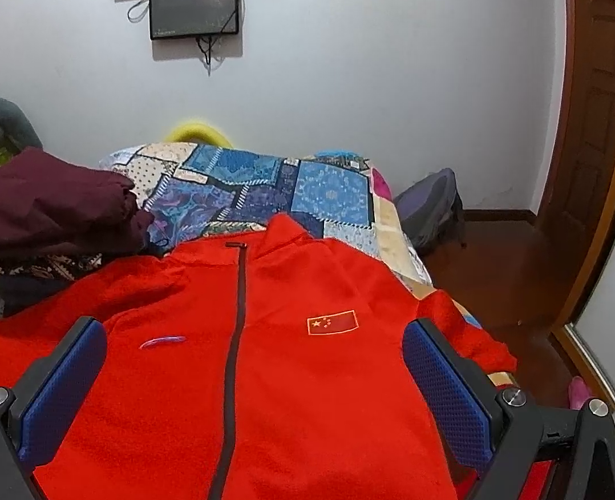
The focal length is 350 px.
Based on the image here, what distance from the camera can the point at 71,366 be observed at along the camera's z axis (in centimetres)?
7.8

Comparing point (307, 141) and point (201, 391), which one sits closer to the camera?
point (201, 391)

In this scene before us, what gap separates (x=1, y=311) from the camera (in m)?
0.42

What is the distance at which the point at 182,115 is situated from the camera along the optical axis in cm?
145.2

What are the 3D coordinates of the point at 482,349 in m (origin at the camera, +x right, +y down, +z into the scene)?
(0.223, 0.126, 0.391)

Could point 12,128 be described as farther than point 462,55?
No

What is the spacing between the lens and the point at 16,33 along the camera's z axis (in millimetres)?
1024

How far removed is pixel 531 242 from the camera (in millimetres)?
1790

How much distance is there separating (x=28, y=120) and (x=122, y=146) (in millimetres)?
573

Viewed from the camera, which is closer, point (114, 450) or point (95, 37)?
point (114, 450)

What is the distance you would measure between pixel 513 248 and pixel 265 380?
1853 millimetres

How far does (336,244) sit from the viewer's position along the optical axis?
493 mm

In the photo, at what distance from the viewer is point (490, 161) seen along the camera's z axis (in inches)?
70.04

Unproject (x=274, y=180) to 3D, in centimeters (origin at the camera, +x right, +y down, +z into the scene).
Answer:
(-8.0, -17.0, 84.5)

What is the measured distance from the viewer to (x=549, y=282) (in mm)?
1463

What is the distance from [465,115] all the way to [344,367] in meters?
1.72

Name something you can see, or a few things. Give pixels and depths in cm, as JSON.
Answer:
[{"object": "backpack", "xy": [428, 205], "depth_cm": 153.1}, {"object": "dark zip", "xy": [231, 359], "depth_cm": 34.4}, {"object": "large red zip jacket", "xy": [262, 387], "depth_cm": 30.2}, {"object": "patchwork quilt", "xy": [262, 188], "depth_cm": 82.5}, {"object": "folded maroon garment", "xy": [45, 205], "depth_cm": 35.4}]

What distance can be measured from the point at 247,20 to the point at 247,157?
0.82 m
